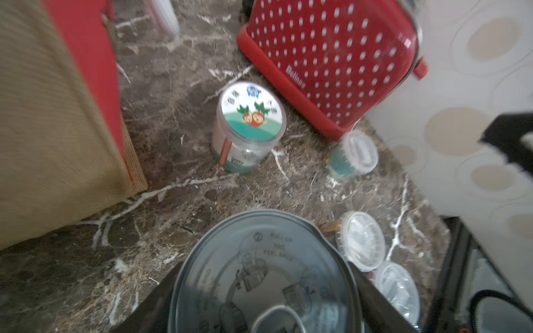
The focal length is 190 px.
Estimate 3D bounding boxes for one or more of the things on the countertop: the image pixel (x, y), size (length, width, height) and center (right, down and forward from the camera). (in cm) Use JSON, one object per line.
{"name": "small clear plastic container", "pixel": [250, 120], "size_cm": [8.0, 7.9, 8.7], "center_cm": [-3.2, -4.0, 25.1]}

